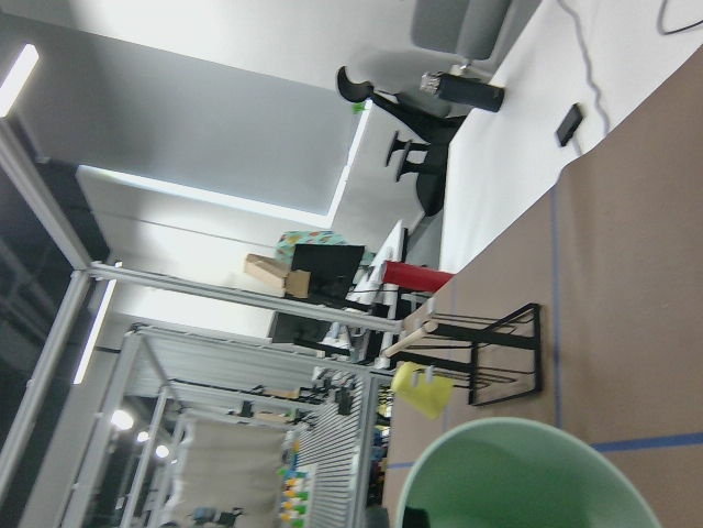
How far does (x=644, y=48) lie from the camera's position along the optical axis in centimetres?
81.6

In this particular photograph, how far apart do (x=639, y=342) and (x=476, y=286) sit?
49.0 cm

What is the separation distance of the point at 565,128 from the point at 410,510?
3.252 feet

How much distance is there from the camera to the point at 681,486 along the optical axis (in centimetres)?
46.5

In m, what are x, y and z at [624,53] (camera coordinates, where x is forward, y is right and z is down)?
(0.869, 0.469, -0.359)

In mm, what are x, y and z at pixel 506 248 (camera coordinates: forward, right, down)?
(931, 285, -26)

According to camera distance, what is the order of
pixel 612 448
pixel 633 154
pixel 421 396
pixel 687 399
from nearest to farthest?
pixel 687 399
pixel 612 448
pixel 633 154
pixel 421 396

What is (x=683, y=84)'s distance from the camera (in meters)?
0.563

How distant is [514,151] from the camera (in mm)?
1230

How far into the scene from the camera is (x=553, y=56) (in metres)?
1.132

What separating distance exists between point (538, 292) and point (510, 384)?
0.511ft

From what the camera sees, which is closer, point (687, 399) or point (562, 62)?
point (687, 399)

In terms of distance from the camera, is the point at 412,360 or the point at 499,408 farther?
the point at 412,360

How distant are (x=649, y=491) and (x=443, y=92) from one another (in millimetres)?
1111

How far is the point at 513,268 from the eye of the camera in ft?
2.916

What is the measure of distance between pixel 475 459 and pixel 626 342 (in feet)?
1.528

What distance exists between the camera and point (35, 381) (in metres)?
1.230

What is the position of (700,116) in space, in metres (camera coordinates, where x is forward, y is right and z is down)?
(0.530, 0.366, -0.153)

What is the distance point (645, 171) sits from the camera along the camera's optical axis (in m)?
0.600

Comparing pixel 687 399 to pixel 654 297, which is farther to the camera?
pixel 654 297

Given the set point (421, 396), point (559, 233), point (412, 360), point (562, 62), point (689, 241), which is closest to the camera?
point (689, 241)

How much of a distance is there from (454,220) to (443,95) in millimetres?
377

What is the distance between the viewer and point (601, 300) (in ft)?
2.078
